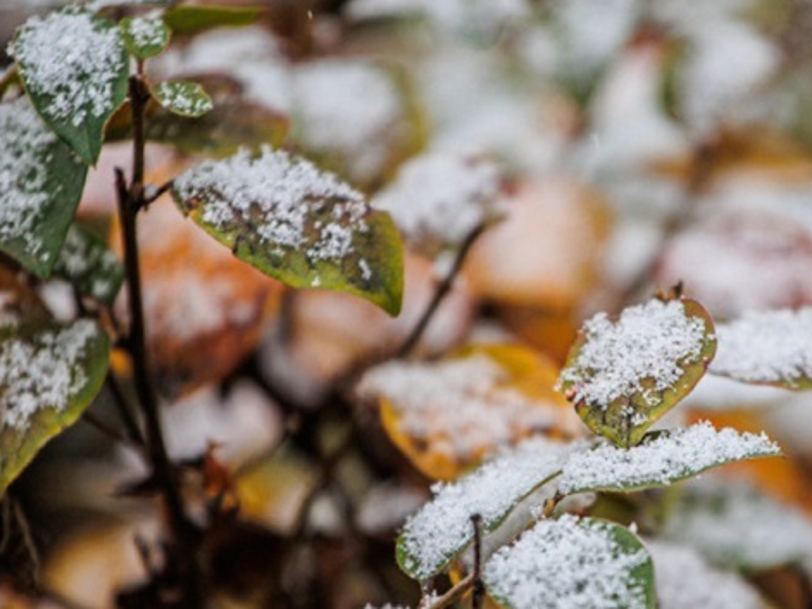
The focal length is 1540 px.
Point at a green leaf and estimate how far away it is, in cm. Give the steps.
Location: (295, 223)
Endpoints: (185, 173), (402, 275)
Apparent size = sqrt((402 - 185)^2 + (275 - 173)^2) = 240 px
Physical size: about 3.2 cm
Distance from the camera = focal length * physical size / apparent size = 1540 * 3.2 / 240 = 20.5 cm
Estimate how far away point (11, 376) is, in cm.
21.8
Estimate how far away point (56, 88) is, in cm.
19.5
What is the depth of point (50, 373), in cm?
21.6
